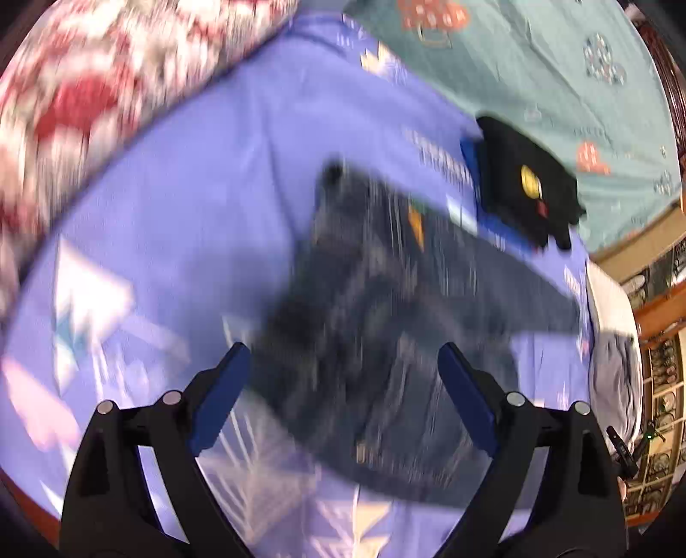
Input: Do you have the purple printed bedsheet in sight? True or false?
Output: true
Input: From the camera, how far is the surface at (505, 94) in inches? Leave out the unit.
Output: 16.0
